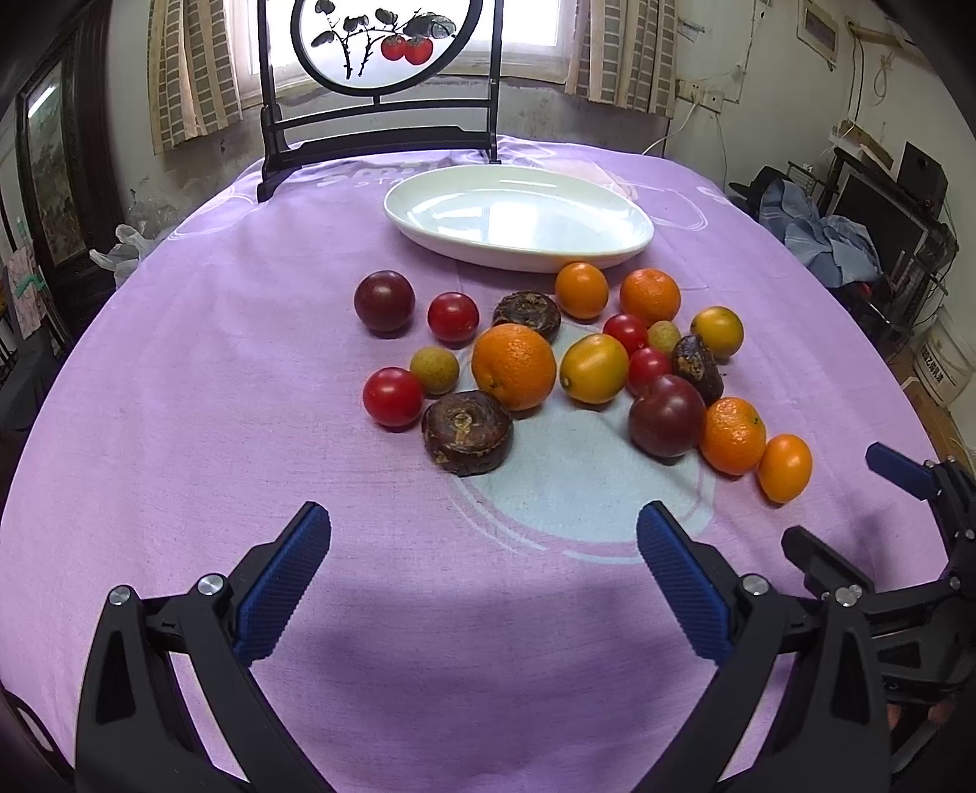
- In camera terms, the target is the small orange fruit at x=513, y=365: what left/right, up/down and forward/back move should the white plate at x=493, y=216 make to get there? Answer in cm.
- Right: 0.4 cm, down: 17.0 cm, back: 17.0 cm.
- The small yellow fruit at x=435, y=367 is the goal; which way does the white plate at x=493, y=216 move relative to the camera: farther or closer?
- Closer.
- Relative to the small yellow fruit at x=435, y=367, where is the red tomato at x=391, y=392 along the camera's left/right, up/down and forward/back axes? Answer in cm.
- Left: 1.9 cm, down: 1.3 cm, back: 1.7 cm.
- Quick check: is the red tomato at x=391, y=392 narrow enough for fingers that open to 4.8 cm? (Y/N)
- Y.
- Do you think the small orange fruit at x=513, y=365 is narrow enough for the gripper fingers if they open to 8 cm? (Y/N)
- Y.
